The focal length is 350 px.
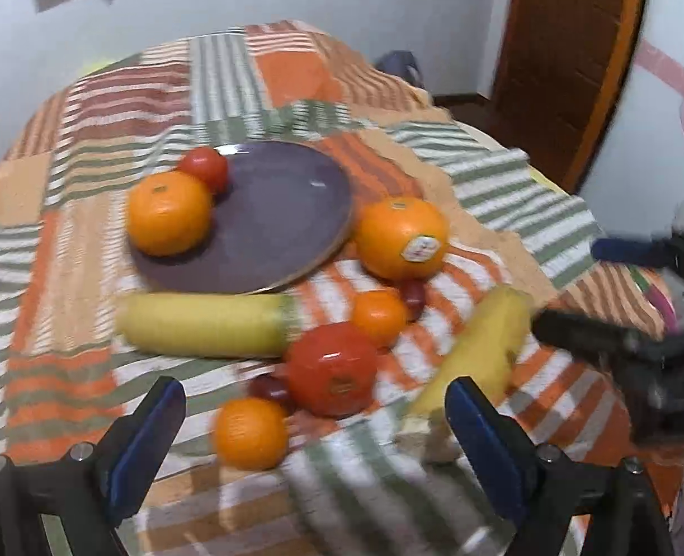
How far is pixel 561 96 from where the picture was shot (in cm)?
141.6

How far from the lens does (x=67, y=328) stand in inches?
7.77

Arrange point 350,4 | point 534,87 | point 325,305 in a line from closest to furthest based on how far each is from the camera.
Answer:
point 325,305
point 350,4
point 534,87

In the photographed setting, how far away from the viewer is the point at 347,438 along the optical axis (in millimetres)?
158

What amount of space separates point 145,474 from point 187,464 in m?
0.086

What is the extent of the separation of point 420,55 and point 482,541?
194.2 centimetres

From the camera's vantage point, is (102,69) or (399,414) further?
(102,69)

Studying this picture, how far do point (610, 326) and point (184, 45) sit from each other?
2.238 ft

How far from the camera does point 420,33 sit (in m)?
1.407

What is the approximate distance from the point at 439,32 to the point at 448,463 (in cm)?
197.4

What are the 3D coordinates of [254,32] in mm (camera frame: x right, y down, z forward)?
(-162, -485, 533)

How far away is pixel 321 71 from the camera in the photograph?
1.541ft

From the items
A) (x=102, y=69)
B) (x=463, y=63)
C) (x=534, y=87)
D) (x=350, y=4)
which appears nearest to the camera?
(x=102, y=69)

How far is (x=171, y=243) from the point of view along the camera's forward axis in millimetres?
222

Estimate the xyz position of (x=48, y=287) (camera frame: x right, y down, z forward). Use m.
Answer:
(-0.255, 0.007, 0.220)

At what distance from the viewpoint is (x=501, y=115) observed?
184.8cm

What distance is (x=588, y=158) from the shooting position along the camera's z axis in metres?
0.962

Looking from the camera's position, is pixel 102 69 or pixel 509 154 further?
pixel 102 69

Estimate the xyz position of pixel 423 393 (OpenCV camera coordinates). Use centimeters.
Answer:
(3.9, 5.4, 15.2)

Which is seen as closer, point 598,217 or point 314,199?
point 314,199

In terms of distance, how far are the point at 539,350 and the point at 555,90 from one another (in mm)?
1971

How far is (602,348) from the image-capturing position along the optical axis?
97 millimetres

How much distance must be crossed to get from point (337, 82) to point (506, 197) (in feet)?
1.014
